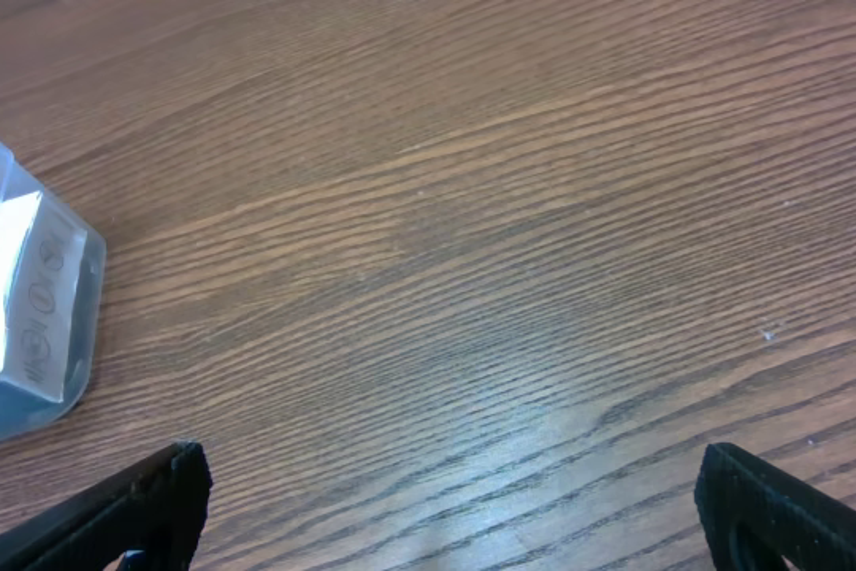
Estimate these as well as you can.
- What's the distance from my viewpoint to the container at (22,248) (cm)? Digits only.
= 23.1
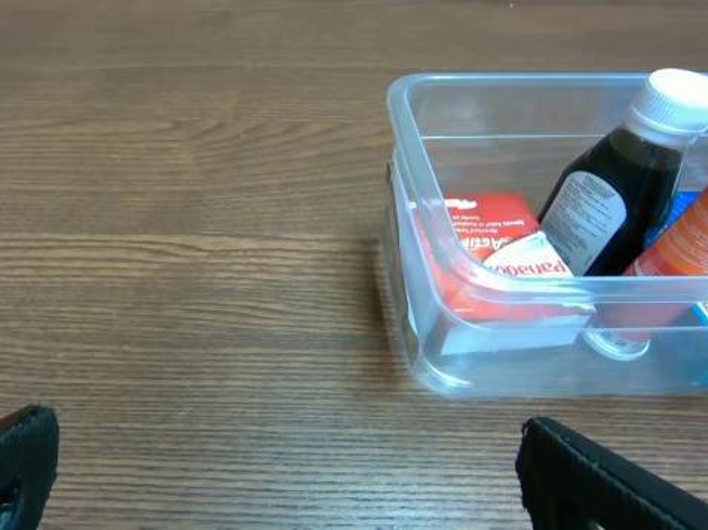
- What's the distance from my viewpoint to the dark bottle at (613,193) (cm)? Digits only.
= 22.7
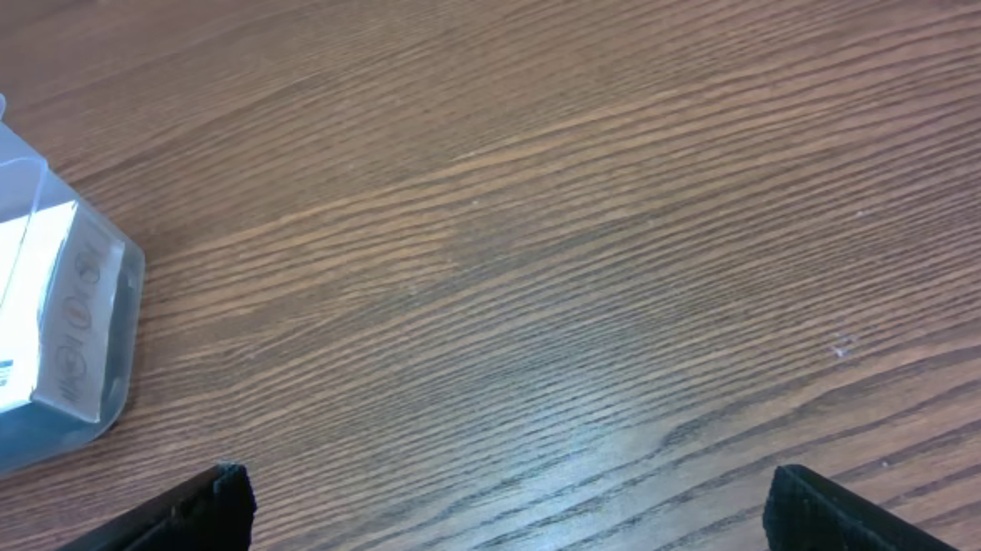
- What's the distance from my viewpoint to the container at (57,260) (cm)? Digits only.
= 23.1
